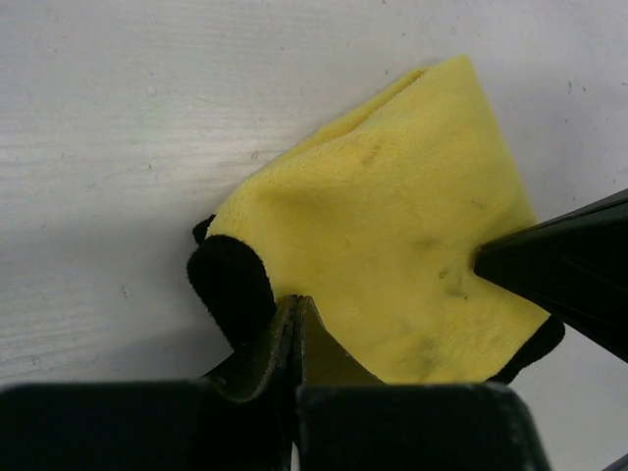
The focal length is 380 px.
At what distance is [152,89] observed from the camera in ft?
0.429

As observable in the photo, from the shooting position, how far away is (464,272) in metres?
0.174

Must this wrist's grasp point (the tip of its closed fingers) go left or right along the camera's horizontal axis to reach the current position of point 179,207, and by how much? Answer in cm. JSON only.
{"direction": "left", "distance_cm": 4.3}

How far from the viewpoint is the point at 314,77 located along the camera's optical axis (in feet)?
0.516

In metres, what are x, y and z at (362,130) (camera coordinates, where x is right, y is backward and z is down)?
(0.016, -0.148, -0.042)

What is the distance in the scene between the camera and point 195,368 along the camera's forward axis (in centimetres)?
14.3

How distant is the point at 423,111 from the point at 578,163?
0.483ft

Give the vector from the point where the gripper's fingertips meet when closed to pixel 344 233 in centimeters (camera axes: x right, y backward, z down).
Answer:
(1.8, -0.2, -2.7)

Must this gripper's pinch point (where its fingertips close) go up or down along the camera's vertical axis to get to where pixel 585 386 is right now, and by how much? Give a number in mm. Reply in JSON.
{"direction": "down", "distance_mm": 76}

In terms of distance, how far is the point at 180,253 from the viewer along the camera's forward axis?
138mm

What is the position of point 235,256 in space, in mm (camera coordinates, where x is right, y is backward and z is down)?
(-29, -132, 6)

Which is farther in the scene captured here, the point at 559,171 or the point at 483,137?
the point at 559,171

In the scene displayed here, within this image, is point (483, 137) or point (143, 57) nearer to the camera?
point (143, 57)

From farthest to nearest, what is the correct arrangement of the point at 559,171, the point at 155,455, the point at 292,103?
the point at 559,171 → the point at 292,103 → the point at 155,455

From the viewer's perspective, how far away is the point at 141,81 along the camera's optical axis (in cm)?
12.9

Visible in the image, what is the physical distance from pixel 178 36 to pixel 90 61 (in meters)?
0.030

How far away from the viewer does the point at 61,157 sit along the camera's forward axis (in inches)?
4.74

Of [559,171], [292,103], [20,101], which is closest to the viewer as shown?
[20,101]

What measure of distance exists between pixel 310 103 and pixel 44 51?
9.1 centimetres

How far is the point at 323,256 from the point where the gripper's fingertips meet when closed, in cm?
2.0

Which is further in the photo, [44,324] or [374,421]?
[44,324]

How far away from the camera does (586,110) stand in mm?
240

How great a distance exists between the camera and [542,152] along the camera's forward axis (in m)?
0.224

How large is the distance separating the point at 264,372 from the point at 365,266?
85 millimetres

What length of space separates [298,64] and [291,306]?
97 millimetres

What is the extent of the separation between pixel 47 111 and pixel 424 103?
5.32 inches

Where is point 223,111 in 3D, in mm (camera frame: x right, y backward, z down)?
(-36, -142, -47)
